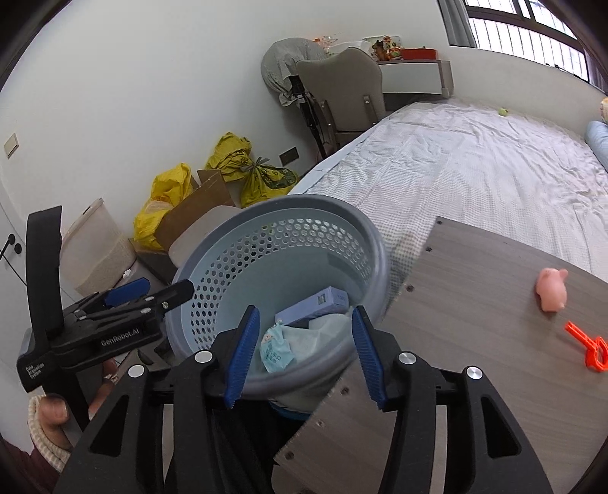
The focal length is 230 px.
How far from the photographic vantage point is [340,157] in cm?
68.8

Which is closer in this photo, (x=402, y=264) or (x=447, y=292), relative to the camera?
(x=447, y=292)

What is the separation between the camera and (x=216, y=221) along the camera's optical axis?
752 millimetres

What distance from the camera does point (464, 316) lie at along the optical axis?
0.169 meters

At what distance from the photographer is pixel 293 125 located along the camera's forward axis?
1.469 metres

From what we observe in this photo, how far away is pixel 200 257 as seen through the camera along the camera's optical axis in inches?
12.46

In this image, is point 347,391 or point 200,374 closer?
point 200,374

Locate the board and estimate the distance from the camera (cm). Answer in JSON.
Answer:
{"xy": [475, 304], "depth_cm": 17.1}

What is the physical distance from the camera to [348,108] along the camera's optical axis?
1041 millimetres

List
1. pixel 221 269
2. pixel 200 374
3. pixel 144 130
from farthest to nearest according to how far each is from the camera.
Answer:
1. pixel 144 130
2. pixel 221 269
3. pixel 200 374

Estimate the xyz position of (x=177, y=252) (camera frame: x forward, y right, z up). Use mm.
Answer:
(695, -423, 22)

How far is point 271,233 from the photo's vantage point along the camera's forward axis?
1.209 ft

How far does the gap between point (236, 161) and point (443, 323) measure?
48.24 inches

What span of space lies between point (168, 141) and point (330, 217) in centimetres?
109.6

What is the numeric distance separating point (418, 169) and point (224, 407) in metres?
0.612

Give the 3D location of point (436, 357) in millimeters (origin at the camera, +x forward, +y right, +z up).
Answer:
(156, 106, -79)

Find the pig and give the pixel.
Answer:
[553,291]

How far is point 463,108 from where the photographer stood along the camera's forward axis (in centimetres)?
81.0

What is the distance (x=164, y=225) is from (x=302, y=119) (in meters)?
1.258
